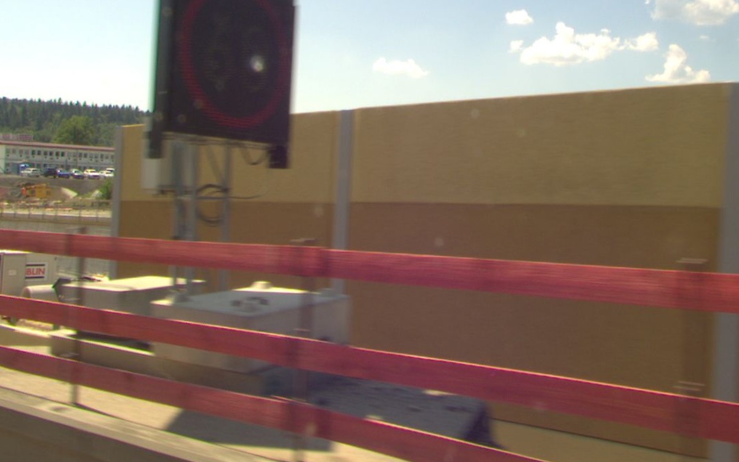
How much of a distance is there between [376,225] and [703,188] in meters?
4.12

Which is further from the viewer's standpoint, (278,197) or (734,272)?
(278,197)

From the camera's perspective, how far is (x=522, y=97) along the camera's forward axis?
27.1 ft

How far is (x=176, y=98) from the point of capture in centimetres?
537

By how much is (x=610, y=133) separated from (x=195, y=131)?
456 cm

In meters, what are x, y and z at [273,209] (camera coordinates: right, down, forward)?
(-1.40, -0.31, 10.65)

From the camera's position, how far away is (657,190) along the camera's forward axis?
7428 millimetres

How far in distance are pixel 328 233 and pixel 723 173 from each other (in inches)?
204

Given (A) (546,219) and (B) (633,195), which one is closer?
(B) (633,195)

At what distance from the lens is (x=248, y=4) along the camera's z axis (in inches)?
231

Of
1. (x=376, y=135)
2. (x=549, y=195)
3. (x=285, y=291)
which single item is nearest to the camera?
(x=285, y=291)

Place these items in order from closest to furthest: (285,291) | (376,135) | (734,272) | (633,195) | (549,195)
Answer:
1. (285,291)
2. (734,272)
3. (633,195)
4. (549,195)
5. (376,135)

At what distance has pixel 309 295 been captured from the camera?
19.6 ft

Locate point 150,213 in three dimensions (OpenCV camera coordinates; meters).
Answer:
(-3.68, -0.29, 12.30)

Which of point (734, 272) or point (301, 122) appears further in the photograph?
point (301, 122)

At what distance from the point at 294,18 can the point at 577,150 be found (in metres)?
3.56

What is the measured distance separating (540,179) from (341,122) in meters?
3.04

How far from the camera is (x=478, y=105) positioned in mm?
8649

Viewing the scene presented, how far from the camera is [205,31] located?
216 inches

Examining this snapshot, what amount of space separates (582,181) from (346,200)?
3373 millimetres

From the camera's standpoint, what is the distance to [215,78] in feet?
18.3

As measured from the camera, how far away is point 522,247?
8342mm

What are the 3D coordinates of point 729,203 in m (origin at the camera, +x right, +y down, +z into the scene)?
(3.66, -0.27, 7.05)
